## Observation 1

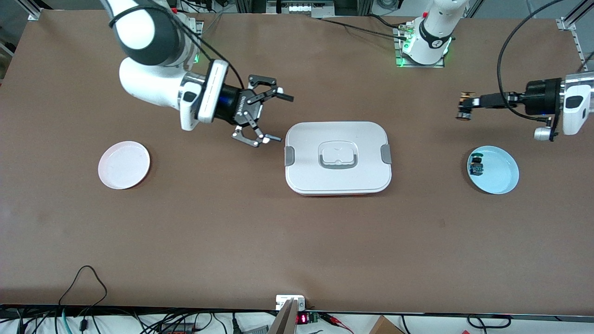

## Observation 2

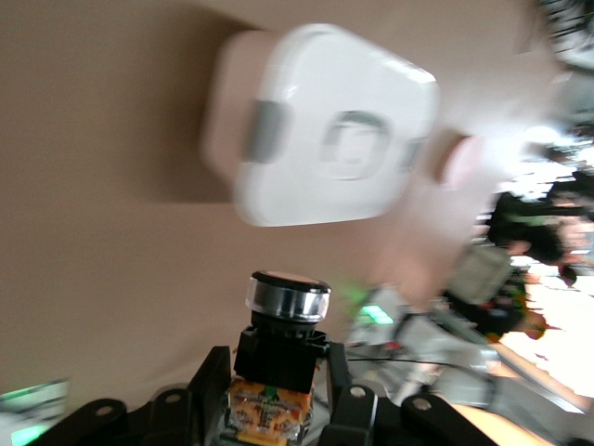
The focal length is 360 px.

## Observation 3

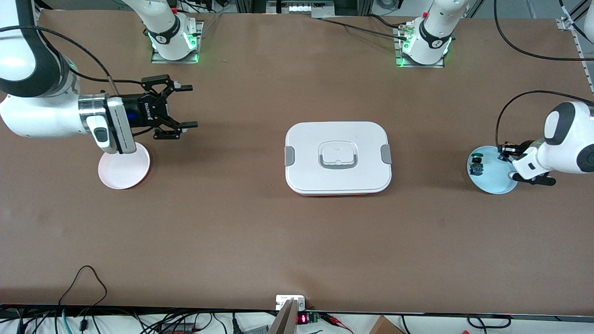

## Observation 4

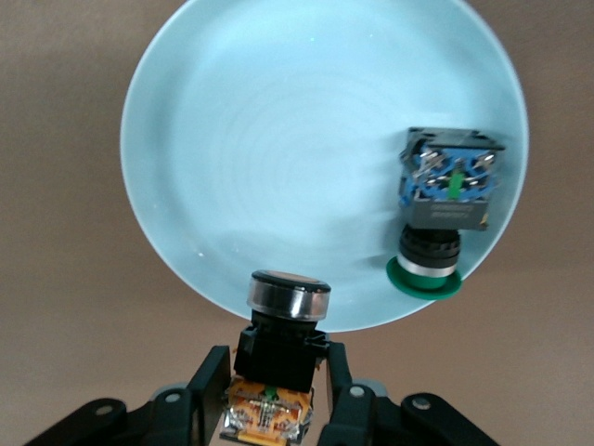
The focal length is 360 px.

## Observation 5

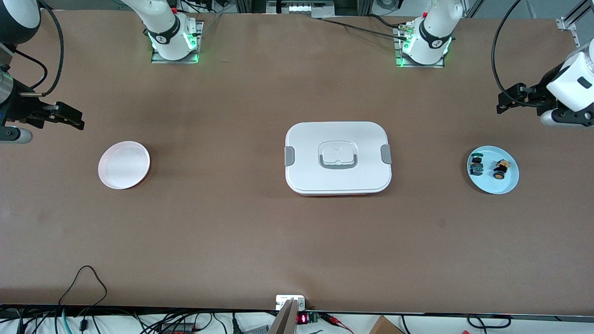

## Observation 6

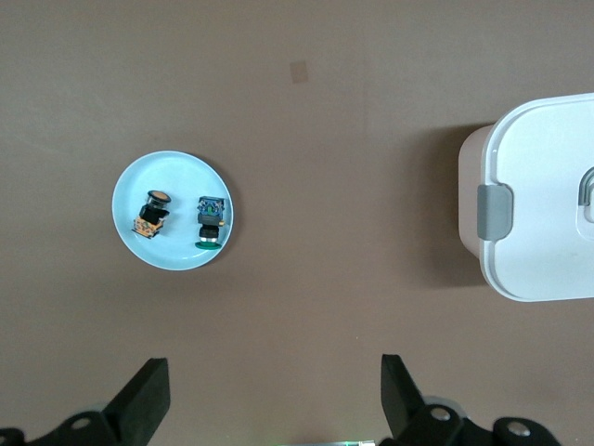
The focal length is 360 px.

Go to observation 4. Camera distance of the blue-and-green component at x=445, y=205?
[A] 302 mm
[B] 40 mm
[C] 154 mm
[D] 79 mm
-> C
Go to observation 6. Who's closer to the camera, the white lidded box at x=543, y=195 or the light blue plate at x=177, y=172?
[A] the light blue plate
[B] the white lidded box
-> B
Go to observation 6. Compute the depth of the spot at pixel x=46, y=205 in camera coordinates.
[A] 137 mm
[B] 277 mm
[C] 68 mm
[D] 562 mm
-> D
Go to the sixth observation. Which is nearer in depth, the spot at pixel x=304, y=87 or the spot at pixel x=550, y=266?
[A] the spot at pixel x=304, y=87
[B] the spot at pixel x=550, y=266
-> B
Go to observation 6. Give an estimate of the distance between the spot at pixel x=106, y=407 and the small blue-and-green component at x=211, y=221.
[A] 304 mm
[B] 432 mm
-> B
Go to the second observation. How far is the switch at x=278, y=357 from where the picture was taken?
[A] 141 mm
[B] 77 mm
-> A
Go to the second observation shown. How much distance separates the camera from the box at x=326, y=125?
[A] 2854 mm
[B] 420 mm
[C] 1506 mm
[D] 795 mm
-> B
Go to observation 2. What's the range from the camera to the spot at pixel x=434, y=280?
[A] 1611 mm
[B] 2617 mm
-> A
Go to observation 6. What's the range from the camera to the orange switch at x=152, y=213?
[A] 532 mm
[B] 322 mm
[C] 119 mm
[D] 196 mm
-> A
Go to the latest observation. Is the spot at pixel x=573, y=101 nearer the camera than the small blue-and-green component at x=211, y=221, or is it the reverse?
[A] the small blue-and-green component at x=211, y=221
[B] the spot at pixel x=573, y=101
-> B
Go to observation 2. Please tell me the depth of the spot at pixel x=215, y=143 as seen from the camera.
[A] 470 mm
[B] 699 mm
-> A
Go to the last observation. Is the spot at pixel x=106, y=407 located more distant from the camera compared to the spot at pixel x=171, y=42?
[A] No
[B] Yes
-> A
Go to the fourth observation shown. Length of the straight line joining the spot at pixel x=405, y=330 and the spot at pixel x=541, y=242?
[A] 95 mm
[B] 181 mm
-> A
